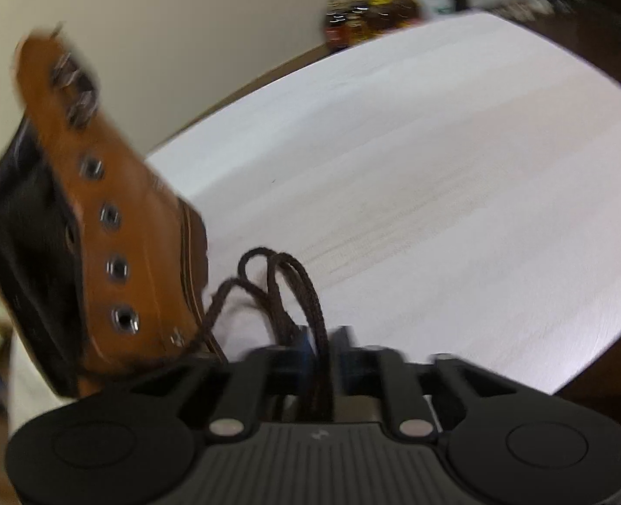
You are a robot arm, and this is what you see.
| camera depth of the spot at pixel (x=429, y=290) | 154 millimeters. |
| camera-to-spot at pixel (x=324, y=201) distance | 208 millimeters. |
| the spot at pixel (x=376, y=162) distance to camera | 212 millimeters. |
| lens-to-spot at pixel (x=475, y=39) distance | 261 millimeters. |
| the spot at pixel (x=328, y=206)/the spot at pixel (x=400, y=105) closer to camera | The spot at pixel (x=328, y=206). |
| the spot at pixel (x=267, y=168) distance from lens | 244 millimeters. |
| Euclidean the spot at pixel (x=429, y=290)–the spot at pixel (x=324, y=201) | 91 millimeters. |
